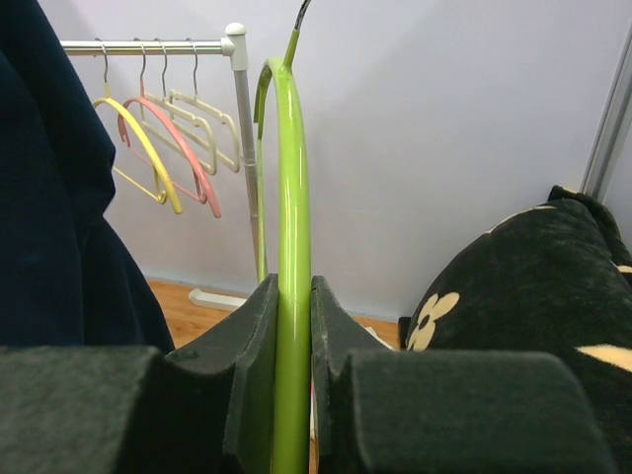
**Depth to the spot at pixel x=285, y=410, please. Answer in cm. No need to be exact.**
10 centimeters

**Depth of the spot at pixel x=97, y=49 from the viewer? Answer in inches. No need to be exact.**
21 inches

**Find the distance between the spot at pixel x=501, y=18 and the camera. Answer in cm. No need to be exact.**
60 centimeters

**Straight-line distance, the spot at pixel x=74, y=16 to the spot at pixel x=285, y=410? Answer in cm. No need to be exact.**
101 centimeters

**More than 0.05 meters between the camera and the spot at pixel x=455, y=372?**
no

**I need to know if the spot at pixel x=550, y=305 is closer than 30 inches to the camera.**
yes

